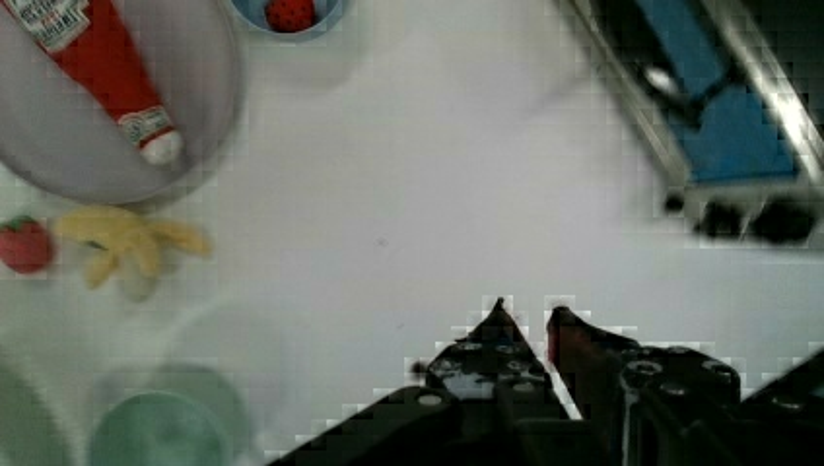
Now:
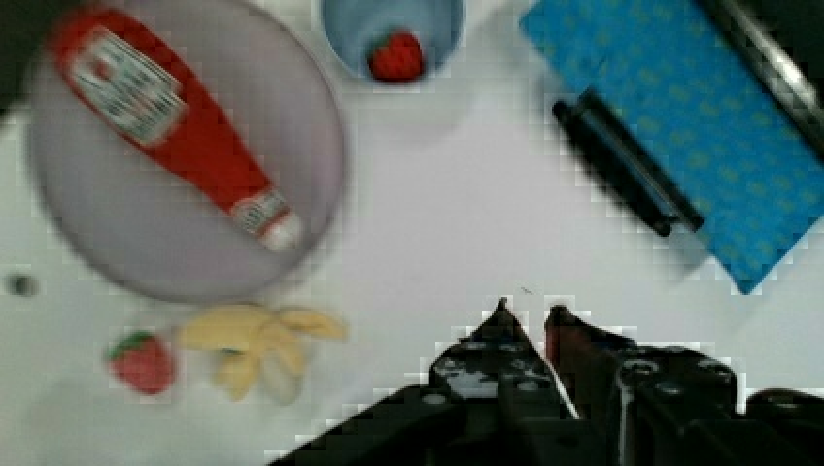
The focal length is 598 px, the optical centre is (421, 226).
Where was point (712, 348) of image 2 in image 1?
hidden
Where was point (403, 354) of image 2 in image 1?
hidden
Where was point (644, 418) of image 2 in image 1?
on the gripper
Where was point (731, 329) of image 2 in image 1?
hidden
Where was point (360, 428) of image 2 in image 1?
on the gripper
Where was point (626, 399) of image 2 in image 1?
on the gripper
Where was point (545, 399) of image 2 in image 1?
on the gripper
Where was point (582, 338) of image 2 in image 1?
on the gripper
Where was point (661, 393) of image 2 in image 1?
on the gripper
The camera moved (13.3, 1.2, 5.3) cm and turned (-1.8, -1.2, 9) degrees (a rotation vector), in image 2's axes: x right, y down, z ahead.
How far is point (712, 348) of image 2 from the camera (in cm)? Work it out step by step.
In image 1: hidden, so can't triangulate
Estimated depth ≈ 52.0 cm
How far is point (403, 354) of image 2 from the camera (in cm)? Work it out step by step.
In image 1: hidden, so can't triangulate
Estimated depth ≈ 52.5 cm
